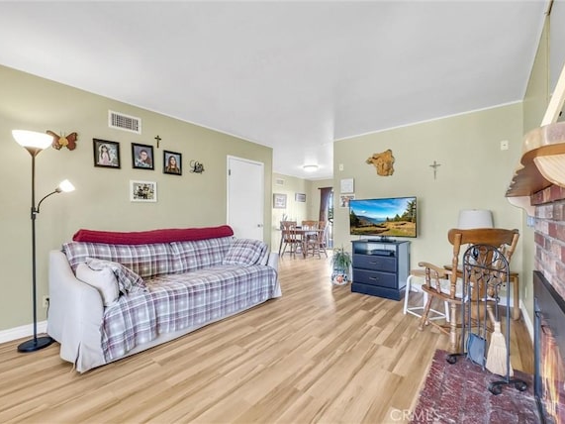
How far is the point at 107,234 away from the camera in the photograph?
8.77 feet

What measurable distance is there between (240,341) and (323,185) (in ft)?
24.0

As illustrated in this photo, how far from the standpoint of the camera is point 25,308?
2429 mm

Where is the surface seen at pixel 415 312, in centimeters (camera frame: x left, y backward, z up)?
(-143, -292, -109)

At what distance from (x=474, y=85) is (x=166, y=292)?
3.47 meters

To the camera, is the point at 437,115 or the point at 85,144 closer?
the point at 85,144

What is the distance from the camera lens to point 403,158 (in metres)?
3.84

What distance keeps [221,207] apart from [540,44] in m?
3.71

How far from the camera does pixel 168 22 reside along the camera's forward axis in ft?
5.91

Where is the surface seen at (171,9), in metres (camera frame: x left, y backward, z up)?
(0.69, -1.68, 1.26)

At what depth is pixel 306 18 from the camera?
175 cm

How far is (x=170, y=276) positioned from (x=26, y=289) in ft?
3.99

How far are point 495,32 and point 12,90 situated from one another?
388 cm

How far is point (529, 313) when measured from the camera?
8.03ft

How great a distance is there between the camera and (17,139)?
205 cm

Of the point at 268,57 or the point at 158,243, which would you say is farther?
the point at 158,243

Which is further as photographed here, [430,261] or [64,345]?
[430,261]

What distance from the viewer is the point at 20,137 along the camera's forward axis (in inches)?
80.7

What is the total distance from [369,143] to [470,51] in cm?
209

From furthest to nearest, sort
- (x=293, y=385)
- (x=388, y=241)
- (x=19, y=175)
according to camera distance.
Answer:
(x=388, y=241) > (x=19, y=175) > (x=293, y=385)

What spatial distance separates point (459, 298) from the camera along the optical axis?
85.0 inches

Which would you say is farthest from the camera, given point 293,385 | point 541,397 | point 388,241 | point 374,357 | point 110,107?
point 388,241

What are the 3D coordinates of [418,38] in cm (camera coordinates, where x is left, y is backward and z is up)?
(-97, -194, 124)
